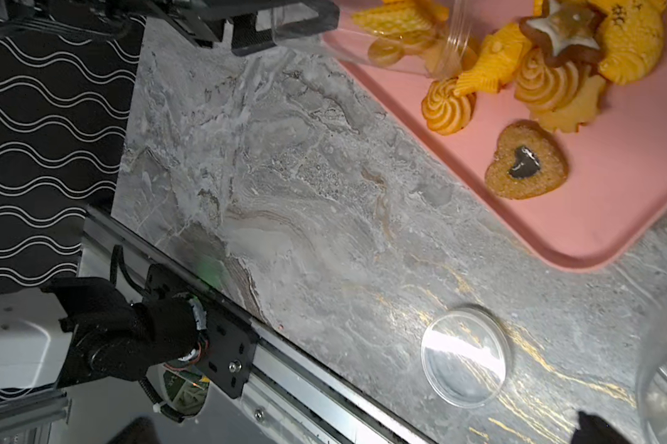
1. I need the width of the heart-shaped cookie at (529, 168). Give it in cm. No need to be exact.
5
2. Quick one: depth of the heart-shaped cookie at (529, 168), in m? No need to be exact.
0.28
